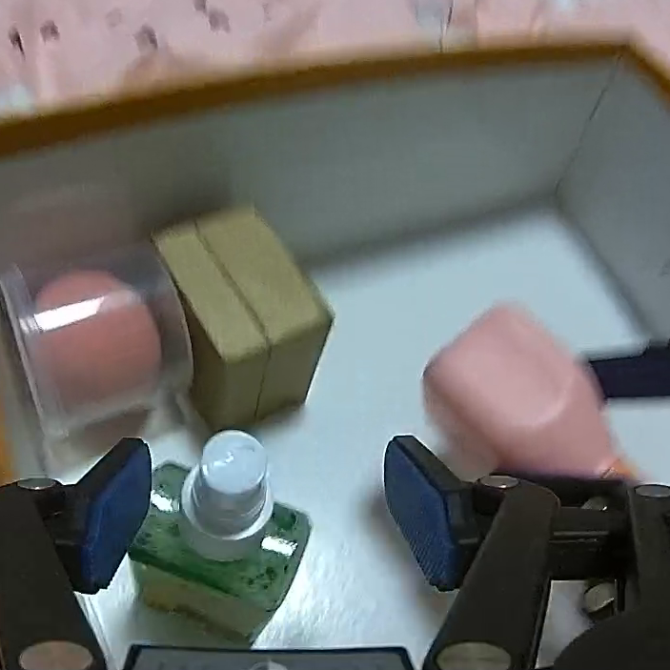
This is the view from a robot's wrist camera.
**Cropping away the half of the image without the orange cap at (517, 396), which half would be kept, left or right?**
Right

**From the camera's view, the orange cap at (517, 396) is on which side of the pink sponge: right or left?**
Right

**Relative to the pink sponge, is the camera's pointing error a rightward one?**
Yes

